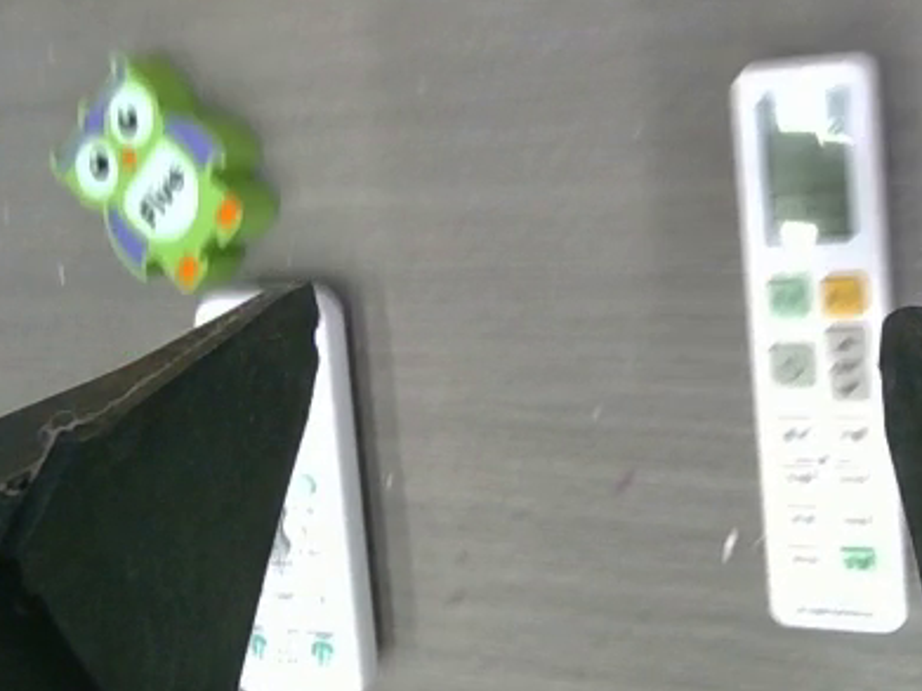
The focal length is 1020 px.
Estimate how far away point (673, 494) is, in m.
0.299
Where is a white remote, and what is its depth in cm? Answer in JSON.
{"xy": [805, 100], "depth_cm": 25.7}
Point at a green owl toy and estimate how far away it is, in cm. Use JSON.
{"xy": [154, 163], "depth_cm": 32.3}
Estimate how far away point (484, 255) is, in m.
0.311
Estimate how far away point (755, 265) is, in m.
0.265
